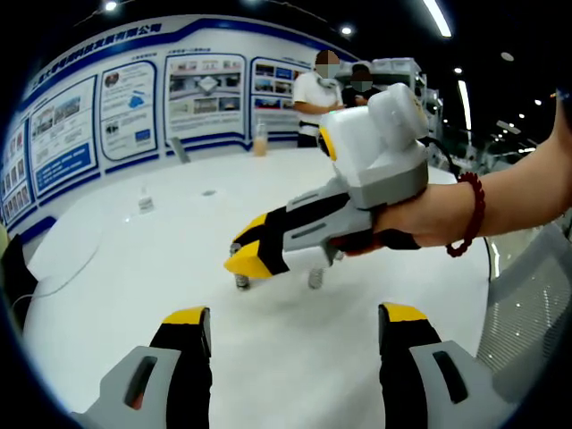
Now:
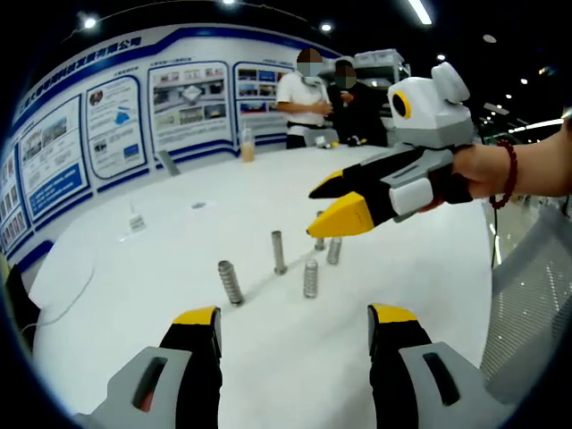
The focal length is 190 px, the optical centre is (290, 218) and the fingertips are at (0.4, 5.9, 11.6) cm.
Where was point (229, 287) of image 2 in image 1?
[237, 270]
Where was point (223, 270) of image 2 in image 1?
[234, 252]
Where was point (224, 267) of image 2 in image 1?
[235, 250]
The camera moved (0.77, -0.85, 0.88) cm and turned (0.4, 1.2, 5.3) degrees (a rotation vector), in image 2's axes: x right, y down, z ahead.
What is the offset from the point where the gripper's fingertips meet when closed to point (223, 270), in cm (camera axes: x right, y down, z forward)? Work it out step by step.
In image 1: (234, 252)
Lens distortion: too large to triangulate
Depth by eye ≈ 16.5 cm
Right of the camera ≈ -6.2 cm
Down from the camera ≈ 4.8 cm
From the fingertips = (right, down, depth) - fingertips = (-6.2, 4.8, 16.5) - (0.4, 5.9, 11.6) = (-6.6, -1.1, 4.9) cm
Between the fingers? no
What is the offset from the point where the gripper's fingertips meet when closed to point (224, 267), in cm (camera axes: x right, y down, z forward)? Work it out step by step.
In image 1: (235, 250)
Lens distortion: too large to triangulate
Depth by eye ≈ 16.5 cm
Right of the camera ≈ -6.1 cm
Down from the camera ≈ 4.5 cm
From the fingertips = (right, down, depth) - fingertips = (-6.1, 4.5, 16.5) - (0.4, 5.9, 11.6) = (-6.5, -1.4, 4.9) cm
Between the fingers? no
